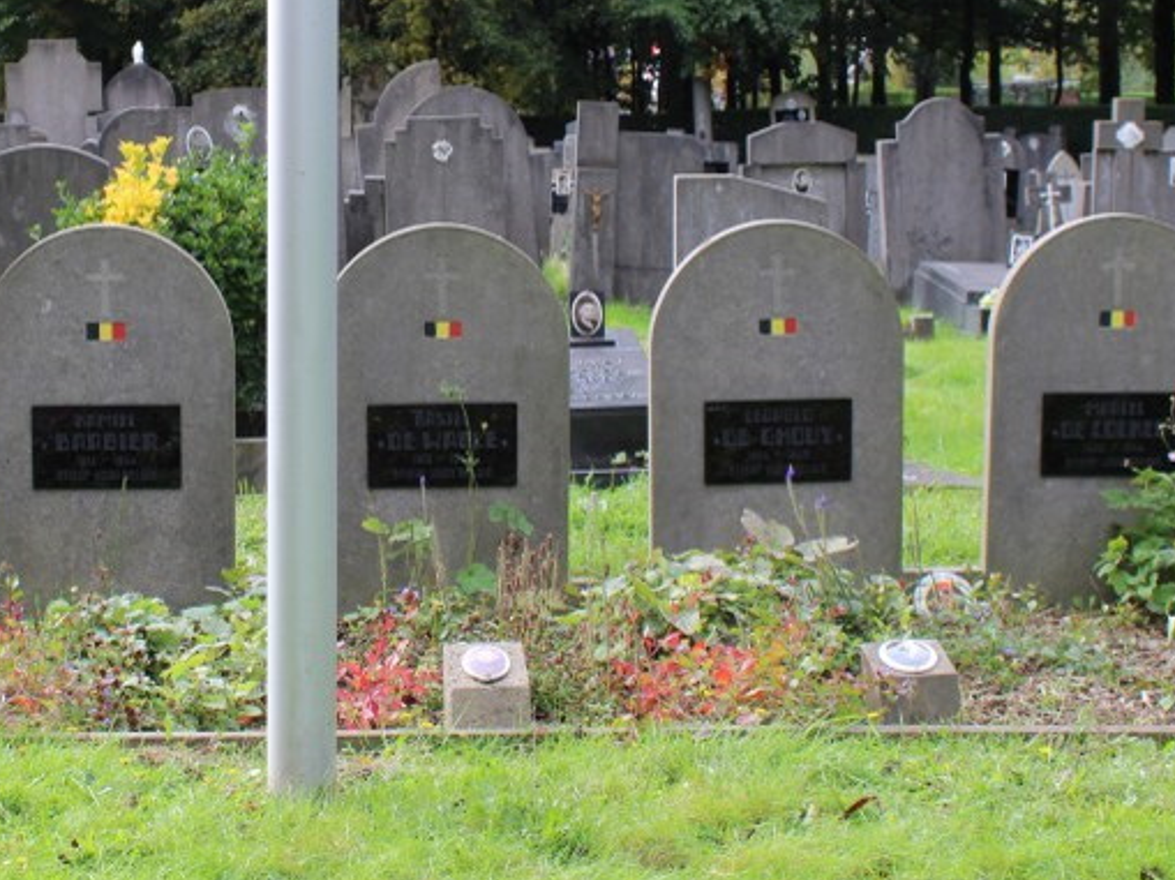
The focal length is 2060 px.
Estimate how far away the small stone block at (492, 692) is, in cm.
509.8
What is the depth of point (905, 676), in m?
5.285
